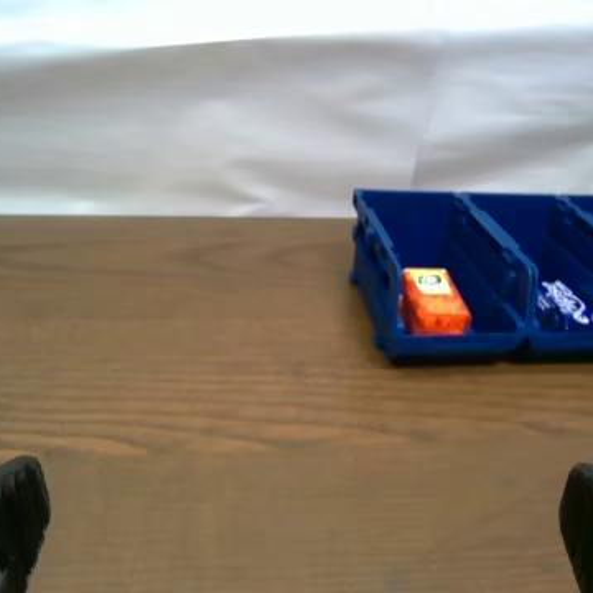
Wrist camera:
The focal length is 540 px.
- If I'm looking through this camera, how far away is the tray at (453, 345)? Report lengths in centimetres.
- 38.5 centimetres.
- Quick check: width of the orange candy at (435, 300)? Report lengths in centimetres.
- 4.6 centimetres.
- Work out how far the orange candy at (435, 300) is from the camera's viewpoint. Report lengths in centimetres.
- 39.8 centimetres.
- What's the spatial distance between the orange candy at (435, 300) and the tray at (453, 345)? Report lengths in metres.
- 0.036 metres.
